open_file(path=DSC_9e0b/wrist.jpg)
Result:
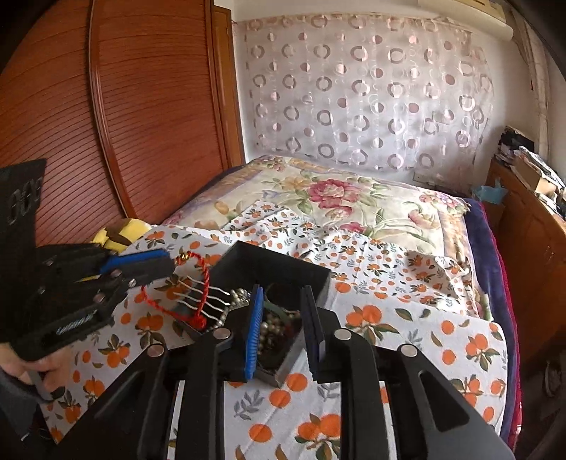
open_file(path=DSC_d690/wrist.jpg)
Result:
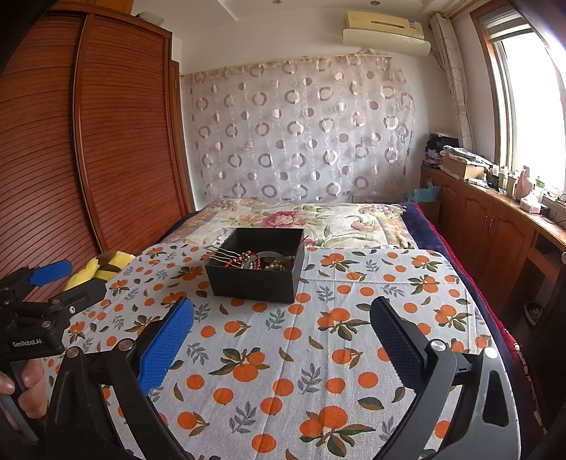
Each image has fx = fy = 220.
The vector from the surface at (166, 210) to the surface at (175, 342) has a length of 1.33 meters.
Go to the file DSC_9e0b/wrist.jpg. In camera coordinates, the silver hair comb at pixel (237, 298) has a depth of 0.23 meters.
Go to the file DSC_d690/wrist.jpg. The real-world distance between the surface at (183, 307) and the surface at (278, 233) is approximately 0.30 meters.
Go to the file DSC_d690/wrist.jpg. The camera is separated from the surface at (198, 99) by 1.86 meters.
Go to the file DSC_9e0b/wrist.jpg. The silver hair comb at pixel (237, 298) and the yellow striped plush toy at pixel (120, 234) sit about 0.52 meters from each other.
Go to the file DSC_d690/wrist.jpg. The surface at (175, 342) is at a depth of 0.08 meters.
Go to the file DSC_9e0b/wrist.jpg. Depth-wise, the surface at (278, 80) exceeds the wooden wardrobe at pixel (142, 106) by 0.98 meters.
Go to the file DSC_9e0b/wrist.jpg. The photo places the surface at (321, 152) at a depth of 1.94 meters.
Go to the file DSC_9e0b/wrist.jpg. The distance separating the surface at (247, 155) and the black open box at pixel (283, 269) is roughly 2.28 meters.
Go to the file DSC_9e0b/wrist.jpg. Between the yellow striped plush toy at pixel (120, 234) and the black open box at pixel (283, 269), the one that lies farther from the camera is the yellow striped plush toy.
